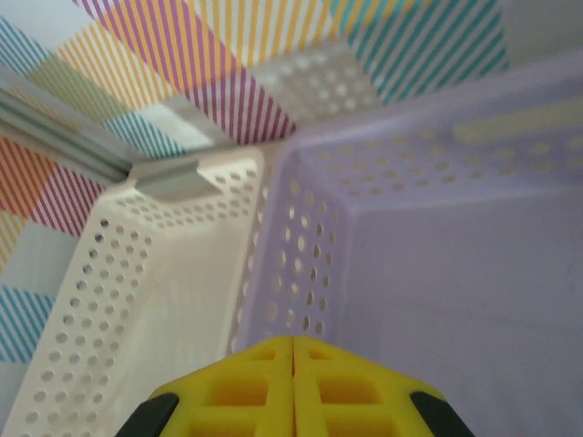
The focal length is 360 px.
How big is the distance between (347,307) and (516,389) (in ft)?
0.318

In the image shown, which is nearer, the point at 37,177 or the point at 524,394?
the point at 524,394

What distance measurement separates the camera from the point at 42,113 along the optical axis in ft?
1.494

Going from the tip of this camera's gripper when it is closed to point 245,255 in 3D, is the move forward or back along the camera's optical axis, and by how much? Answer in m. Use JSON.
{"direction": "forward", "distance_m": 0.099}

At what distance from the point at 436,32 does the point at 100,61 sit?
28.5 centimetres

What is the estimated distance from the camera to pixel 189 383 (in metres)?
0.068

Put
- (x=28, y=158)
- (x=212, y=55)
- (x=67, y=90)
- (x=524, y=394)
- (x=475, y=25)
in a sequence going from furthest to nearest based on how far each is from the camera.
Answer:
(x=28, y=158) > (x=67, y=90) > (x=212, y=55) > (x=475, y=25) > (x=524, y=394)

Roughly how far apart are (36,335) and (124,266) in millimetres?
257

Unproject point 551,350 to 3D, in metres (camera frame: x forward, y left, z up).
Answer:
(0.166, -0.123, -0.061)

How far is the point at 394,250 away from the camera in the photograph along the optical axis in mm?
229

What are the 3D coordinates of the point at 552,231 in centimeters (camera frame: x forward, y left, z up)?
(18.4, -13.8, -0.6)

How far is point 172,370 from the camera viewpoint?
30.2 cm

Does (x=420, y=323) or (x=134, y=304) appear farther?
(x=134, y=304)

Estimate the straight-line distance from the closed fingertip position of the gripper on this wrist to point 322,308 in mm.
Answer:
126

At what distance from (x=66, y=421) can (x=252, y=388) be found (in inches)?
12.06

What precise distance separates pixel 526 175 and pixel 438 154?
0.152 ft

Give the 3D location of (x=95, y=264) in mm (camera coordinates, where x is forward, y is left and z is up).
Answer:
(313, 169, -39)

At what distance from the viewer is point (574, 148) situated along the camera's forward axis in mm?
162

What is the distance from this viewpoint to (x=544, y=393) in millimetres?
161

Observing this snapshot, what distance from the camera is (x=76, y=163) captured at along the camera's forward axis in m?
0.512

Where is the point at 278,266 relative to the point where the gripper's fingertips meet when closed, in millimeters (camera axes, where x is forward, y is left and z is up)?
(96, 6, 11)

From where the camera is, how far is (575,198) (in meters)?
0.181

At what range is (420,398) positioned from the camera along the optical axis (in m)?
0.061

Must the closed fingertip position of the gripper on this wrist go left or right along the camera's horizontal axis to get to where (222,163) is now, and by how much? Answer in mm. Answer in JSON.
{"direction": "left", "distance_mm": 45}

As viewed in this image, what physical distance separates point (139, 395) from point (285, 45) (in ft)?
1.025

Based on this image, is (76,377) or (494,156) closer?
(494,156)

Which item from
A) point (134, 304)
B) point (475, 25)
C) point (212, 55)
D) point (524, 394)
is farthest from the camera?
point (134, 304)
